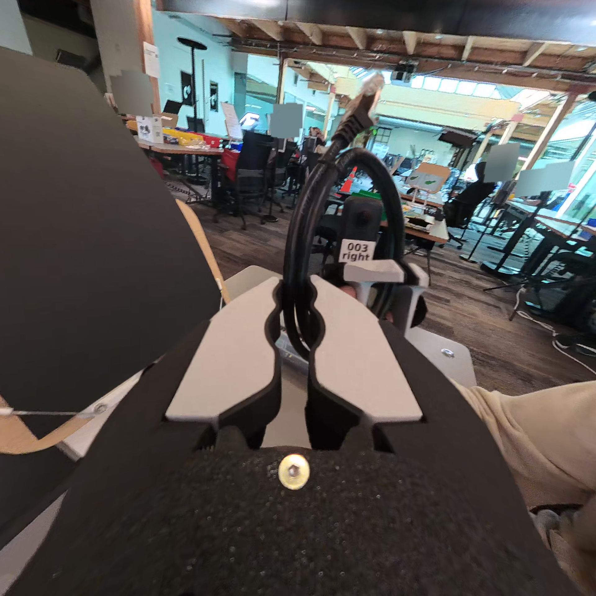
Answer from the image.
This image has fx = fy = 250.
[INFO] direct distance the grey table @ (451,358)–the large black board @ (97,225): 2.7 feet
[INFO] less depth (the grey table @ (451,358) vs the large black board @ (97,225)): the large black board
[INFO] point (247,174) depth from viewpoint: 9.5 feet
[INFO] range point (496,269) to point (1,27): 28.4 feet
